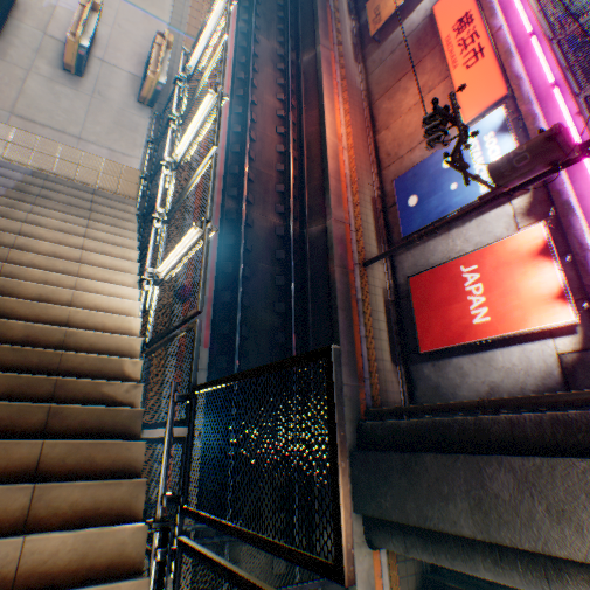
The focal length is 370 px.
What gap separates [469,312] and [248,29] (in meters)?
15.8

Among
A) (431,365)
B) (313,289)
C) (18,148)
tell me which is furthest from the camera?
(313,289)

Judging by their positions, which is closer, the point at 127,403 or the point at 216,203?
the point at 127,403

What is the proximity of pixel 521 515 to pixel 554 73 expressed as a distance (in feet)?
39.5

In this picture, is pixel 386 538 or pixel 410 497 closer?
pixel 410 497

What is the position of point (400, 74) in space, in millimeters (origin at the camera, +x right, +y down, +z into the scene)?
(4756, -10078, 16479)

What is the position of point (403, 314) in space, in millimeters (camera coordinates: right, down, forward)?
(3930, 657, 13982)

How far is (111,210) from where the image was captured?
8.34 m

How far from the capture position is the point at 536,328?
9698mm

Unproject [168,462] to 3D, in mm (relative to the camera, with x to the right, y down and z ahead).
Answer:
(-1272, 1652, 3827)

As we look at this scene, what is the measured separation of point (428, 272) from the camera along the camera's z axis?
41.3ft

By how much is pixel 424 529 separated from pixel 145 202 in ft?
34.9

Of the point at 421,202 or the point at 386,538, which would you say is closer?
the point at 386,538

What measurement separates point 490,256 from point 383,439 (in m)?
5.98

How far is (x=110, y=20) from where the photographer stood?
10744 mm

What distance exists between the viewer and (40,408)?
4028 mm

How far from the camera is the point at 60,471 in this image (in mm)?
3771

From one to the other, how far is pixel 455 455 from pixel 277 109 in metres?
14.5

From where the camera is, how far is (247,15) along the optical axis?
1660 cm

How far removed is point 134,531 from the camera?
3612 mm

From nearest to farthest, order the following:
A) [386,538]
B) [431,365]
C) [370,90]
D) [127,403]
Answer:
1. [127,403]
2. [386,538]
3. [431,365]
4. [370,90]

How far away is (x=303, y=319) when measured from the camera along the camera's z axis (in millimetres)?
13579

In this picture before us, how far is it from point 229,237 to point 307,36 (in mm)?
13362
